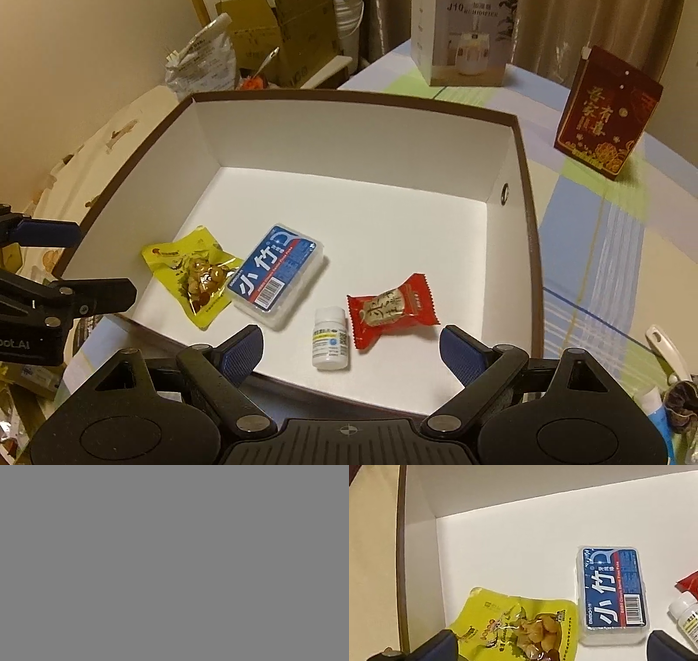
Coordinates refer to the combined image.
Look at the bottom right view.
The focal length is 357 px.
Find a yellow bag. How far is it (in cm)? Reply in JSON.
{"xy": [519, 639], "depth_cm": 27.4}
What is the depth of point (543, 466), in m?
0.35
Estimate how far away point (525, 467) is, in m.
0.35
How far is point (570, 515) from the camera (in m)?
0.37
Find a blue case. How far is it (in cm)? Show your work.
Position in the image: (613, 594)
Endpoints: (610, 547), (615, 644)
Size in pixels = √((615 - 610)² + (644 - 547)²) = 97 px
True size ≈ 8.4 cm
Depth = focal length · true size / size in pixels = 357 · 8.4 / 97 = 30.9 cm
